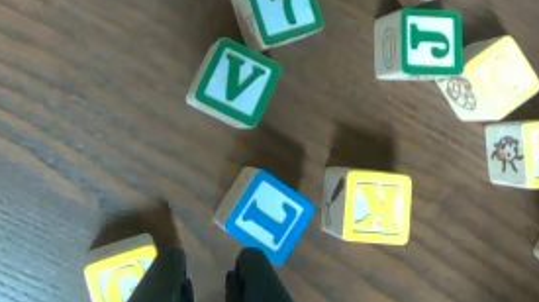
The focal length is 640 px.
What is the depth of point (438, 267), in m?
0.308
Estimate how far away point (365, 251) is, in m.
0.303
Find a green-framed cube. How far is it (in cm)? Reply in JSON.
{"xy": [281, 18], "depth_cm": 27.8}
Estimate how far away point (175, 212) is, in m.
0.292
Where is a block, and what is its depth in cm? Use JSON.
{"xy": [263, 216], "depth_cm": 26.7}
